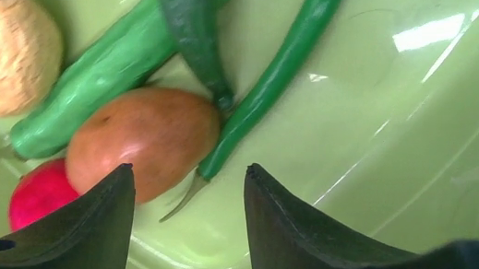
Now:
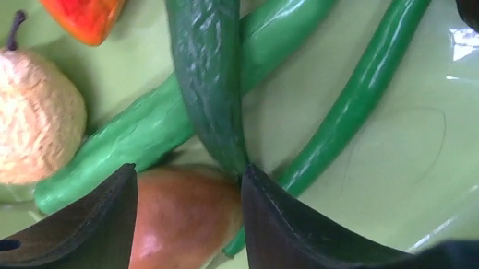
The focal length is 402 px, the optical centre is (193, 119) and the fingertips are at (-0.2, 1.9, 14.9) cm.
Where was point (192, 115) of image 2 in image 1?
[170, 29]
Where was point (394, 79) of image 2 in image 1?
out of view
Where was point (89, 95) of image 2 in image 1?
[66, 30]
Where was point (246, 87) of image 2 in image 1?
[221, 0]
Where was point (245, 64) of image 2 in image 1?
out of view
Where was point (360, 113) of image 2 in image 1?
[322, 19]
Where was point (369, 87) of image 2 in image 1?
out of view
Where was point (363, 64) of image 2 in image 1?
out of view
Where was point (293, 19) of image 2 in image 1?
out of view
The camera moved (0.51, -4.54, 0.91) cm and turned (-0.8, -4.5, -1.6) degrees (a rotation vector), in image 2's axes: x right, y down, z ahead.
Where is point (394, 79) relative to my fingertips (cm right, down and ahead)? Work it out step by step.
Same point in image 1: out of view, so can't triangulate
Depth by eye ≈ 16.5 cm
Right of the camera = (x - centre x) · depth / focal length = (394 - 193) · 16.5 / 402 = 8.2 cm
Down from the camera = (y - centre y) · depth / focal length = (79 - 119) · 16.5 / 402 = -1.6 cm
Offset = (right, down, depth) - fingertips = (8.2, -1.6, 16.5) - (-0.2, 1.9, 14.9) = (8.4, -3.5, 1.6) cm
Would the fingertips close on that exact spot? no
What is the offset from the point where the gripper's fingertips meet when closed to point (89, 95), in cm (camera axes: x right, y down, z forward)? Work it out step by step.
Same point in image 1: (66, 30)
Lens distortion: small
Corrected for the turn = (66, 30) rotated by (0.8, 4.5, 1.6) degrees = (102, 23)
Parallax in y = 23 - 95 = -72 px
Pixels from centre = 23 - 119 = -96 px
Depth = (focal length · move down - pixels from centre · move ahead) / parallax = (402 · (-4.54) - (-96) · 0.91) / (-72) = (-1825.08 - (-87.36)) / (-72) = -1737.72 / (-72) = 24.1 cm
Right of the camera = (x - centre x) · depth / focal length = (89 - 193) · 24.1 / 402 = -6.2 cm
Down from the camera = (y - centre y) · depth / focal length = (95 - 119) · 24.1 / 402 = -1.4 cm
Offset = (right, down, depth) - fingertips = (-6.2, -1.4, 24.1) - (-0.2, 1.9, 14.9) = (-6.0, -3.3, 9.2) cm
Would the fingertips close on that exact spot? no
